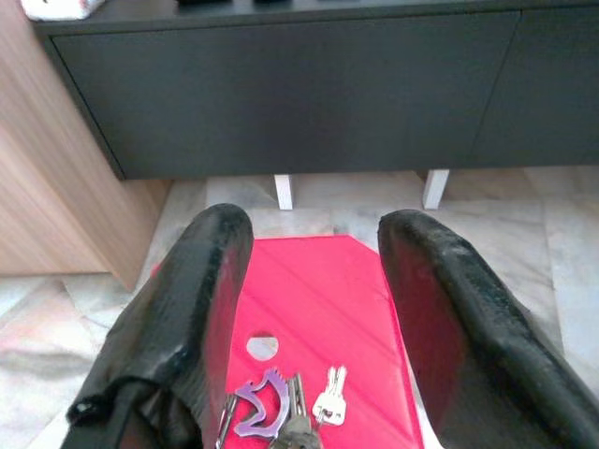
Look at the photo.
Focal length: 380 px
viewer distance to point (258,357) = 35.4 centimetres
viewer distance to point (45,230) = 75.7 centimetres
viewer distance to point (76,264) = 85.2 centimetres
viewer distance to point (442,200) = 106.8 centimetres
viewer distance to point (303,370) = 34.3 centimetres
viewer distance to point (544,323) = 82.2 centimetres
